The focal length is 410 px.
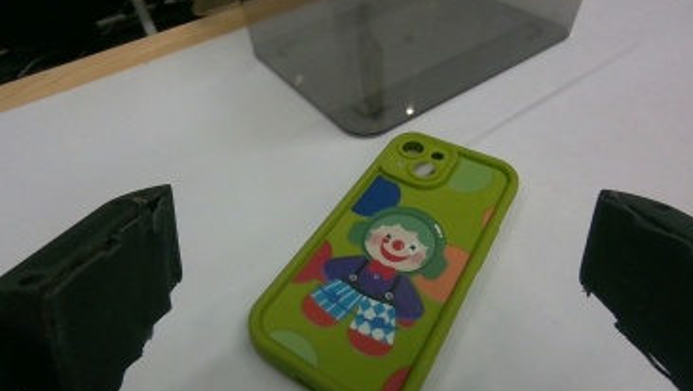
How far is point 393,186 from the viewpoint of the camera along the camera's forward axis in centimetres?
22.3

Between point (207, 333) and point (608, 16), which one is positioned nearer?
point (207, 333)

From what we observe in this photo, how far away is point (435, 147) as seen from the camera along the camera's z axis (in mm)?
241

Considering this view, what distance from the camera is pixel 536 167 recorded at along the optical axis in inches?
9.48

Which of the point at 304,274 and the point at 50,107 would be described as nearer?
the point at 304,274

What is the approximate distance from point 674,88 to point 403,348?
27.2cm

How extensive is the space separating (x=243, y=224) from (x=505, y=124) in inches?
6.96

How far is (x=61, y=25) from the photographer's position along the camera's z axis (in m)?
1.394

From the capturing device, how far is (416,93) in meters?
0.263

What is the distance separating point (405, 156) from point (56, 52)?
176.5cm

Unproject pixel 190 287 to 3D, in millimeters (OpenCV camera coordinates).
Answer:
(-76, 45, 202)

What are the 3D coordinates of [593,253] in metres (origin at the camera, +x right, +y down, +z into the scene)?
(0.050, 0.012, 0.084)

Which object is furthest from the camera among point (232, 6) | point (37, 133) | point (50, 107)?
point (232, 6)

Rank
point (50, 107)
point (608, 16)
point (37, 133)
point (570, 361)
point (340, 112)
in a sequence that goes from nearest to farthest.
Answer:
1. point (570, 361)
2. point (340, 112)
3. point (37, 133)
4. point (50, 107)
5. point (608, 16)

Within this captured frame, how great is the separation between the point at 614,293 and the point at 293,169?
0.195 meters

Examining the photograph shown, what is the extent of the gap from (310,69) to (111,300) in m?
0.225

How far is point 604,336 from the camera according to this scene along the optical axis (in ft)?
0.570

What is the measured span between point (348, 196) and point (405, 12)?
0.335ft

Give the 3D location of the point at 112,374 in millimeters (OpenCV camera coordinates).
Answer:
(-38, 29, 67)

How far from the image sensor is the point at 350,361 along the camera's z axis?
16.1cm

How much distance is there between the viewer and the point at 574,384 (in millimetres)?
162

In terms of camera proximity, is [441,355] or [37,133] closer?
[441,355]

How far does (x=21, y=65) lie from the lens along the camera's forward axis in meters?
1.566
